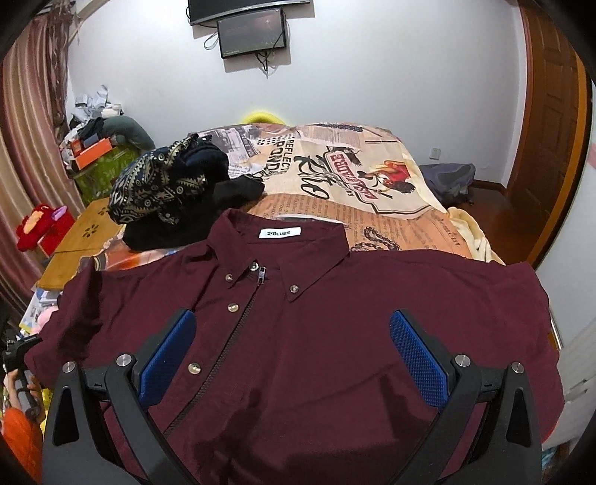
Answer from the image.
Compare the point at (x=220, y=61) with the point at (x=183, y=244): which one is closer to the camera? the point at (x=183, y=244)
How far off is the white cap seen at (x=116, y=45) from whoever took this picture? not found
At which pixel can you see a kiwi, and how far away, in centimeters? kiwi not visible
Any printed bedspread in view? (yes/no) yes
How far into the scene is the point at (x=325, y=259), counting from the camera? 30.0 cm
